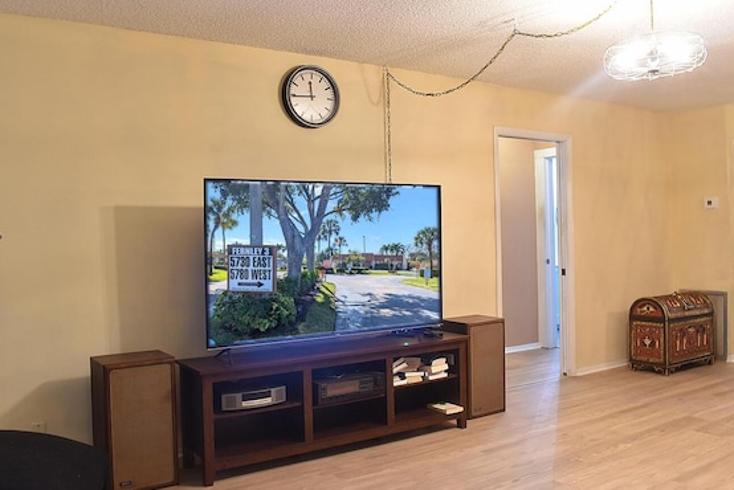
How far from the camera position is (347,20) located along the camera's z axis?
347 centimetres

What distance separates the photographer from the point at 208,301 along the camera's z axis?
3.36 metres

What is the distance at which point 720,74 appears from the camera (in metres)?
4.75

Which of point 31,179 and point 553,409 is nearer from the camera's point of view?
point 31,179

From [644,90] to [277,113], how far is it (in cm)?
300

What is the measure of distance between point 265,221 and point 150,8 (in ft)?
3.78

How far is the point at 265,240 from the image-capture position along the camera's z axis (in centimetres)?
348

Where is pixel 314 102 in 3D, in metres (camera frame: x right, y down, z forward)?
(-0.31, -0.85, 4.08)

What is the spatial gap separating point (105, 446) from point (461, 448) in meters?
1.83

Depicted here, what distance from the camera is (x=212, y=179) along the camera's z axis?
3.34m

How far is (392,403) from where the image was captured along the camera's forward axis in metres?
3.85

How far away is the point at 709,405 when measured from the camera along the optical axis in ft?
14.6

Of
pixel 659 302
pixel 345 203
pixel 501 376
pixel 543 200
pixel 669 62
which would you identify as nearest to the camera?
pixel 669 62

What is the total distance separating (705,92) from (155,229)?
14.1ft

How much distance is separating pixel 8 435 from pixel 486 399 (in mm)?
2735

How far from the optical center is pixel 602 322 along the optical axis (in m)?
5.68

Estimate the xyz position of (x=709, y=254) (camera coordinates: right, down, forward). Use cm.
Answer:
(305, 9, 604)

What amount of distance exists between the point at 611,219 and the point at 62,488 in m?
4.74

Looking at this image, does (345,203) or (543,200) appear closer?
(345,203)

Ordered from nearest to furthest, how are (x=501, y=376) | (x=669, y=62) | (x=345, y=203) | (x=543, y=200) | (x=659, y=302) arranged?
1. (x=669, y=62)
2. (x=345, y=203)
3. (x=501, y=376)
4. (x=659, y=302)
5. (x=543, y=200)

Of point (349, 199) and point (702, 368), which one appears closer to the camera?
point (349, 199)

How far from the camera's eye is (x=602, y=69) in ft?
15.1

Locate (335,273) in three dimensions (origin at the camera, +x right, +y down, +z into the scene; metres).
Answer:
(-0.17, 0.15, 3.69)
